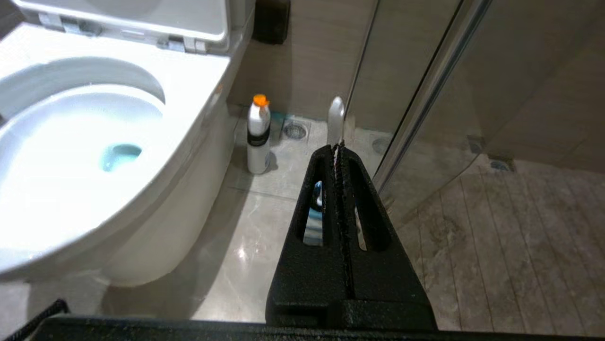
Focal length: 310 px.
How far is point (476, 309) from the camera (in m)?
0.760
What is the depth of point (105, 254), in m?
0.455
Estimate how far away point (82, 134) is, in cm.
61.8
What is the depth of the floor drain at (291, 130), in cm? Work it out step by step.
Physical size ≈ 8.2 cm
Opposite edges: (283, 130), (306, 130)
Size in pixels = 306 - 283 = 23 px
Distance = focal length * physical size / size in pixels = 310 * 8.2 / 23 = 110.5 cm
